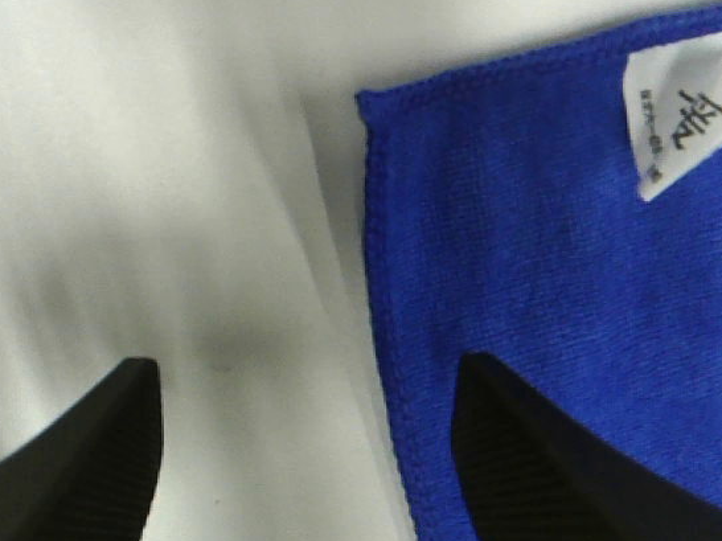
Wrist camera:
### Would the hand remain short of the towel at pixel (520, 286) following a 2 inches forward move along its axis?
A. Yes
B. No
B. No

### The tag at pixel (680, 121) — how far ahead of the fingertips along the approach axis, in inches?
0.9 inches.

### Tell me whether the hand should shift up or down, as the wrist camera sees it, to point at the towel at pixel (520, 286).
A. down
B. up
B. up

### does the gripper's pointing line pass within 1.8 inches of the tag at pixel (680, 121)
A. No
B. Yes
A. No

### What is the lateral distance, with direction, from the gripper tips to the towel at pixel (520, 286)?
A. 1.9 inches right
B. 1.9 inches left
A. 1.9 inches right

